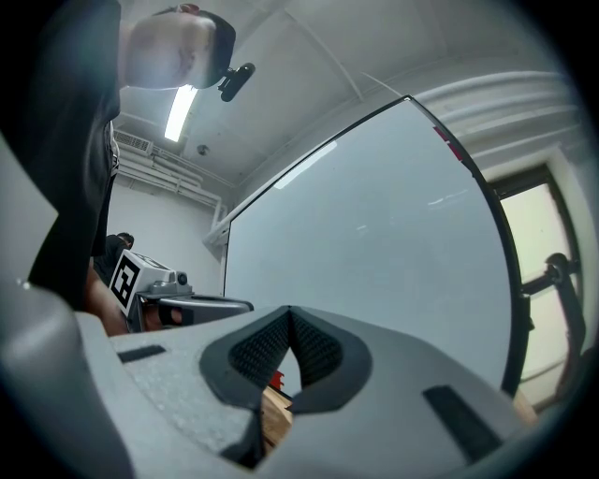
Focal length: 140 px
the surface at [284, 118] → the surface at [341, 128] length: 2.7 ft
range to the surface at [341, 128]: 4.4 ft
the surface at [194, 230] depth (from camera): 7.7 ft
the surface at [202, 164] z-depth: 7.1 ft
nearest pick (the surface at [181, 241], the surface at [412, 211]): the surface at [412, 211]
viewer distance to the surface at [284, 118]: 5.2 ft
